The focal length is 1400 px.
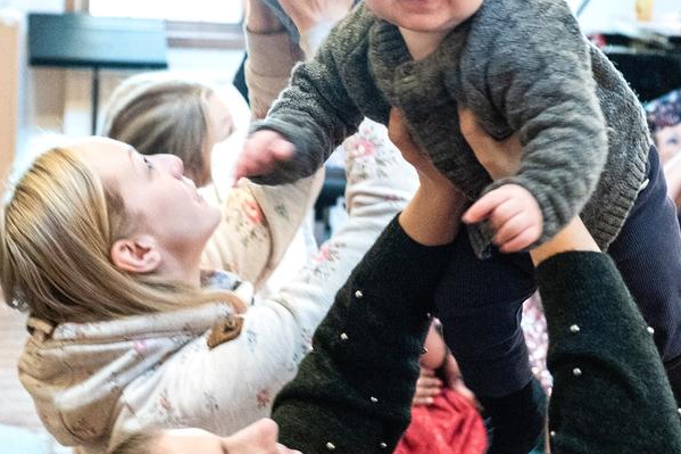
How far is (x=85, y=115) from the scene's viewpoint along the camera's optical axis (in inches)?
294

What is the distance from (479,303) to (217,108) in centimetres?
115

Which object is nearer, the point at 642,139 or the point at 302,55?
the point at 642,139

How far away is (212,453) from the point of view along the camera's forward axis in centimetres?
130

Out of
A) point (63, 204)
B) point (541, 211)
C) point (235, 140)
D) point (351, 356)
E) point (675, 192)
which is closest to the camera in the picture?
point (541, 211)

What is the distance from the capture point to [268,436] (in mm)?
1321

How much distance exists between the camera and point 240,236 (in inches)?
89.8

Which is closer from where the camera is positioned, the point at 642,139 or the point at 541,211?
the point at 541,211

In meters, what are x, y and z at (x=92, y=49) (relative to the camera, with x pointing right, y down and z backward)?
(-1.25, -0.90, -7.10)

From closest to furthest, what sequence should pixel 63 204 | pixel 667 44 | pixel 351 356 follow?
pixel 351 356 < pixel 63 204 < pixel 667 44

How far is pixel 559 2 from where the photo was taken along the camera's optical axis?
4.46 feet

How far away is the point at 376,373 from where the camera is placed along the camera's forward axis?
56.4 inches

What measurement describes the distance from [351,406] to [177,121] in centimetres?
120

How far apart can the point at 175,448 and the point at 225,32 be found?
6.55 meters

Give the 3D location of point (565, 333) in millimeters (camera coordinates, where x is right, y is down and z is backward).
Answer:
(191, 91, -1191)

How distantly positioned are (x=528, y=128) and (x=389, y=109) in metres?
0.31

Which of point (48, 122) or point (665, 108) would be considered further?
point (48, 122)

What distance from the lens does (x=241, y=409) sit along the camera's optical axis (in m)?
1.81

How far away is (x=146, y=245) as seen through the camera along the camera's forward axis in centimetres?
185

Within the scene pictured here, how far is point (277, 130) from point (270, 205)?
770 millimetres

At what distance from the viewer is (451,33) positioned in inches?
53.7

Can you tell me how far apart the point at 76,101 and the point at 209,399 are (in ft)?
19.3

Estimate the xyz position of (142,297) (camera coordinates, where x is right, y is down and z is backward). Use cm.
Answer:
(-26, 9, -183)
